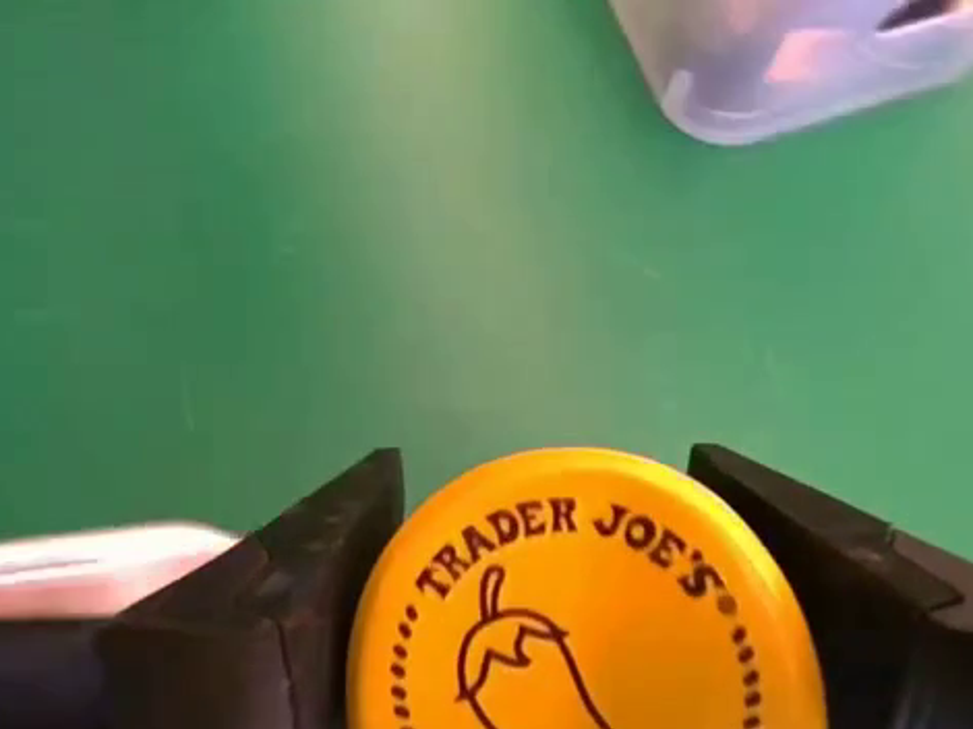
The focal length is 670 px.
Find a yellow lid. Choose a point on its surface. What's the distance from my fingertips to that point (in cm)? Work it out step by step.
Where the fingertips would meet: pixel (539, 483), depth ≈ 10.9 cm
Yellow lid: pixel (582, 620), depth ≈ 6.8 cm
Ahead = object depth − fingertip depth = 6.8 − 10.9 = -4.1 cm
Right of the fingertips ≈ 0.1 cm
Down from the fingertips ≈ 0.7 cm
Distance = √(ahead² + right² + down²) = √((-4.1)² + 0.1² + 0.7²) = 4.2 cm
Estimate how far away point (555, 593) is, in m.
0.069
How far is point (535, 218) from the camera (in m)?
0.222
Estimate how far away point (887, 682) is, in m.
0.063
